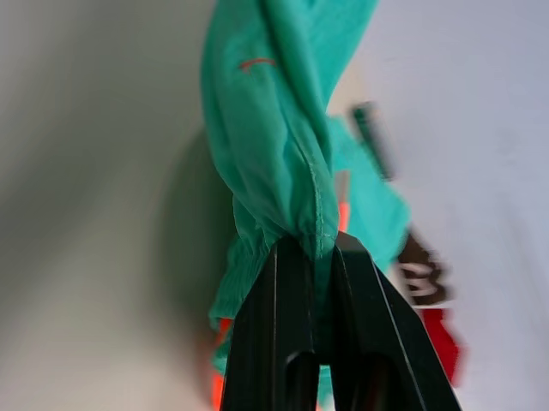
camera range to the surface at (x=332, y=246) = 2.9 inches
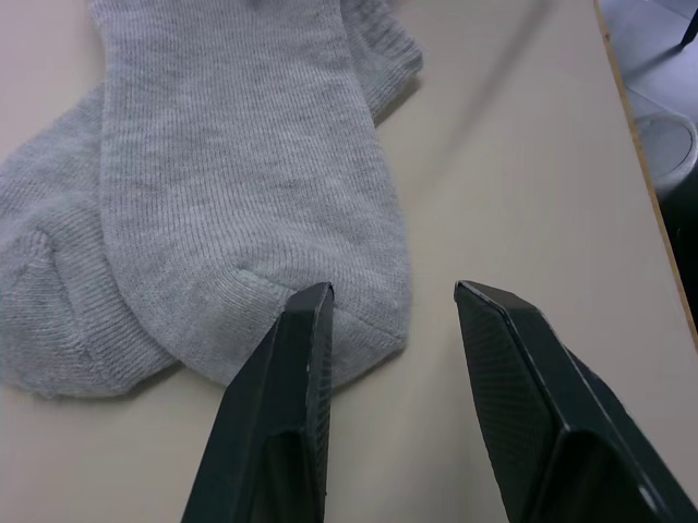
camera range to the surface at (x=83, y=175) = 4.4 inches
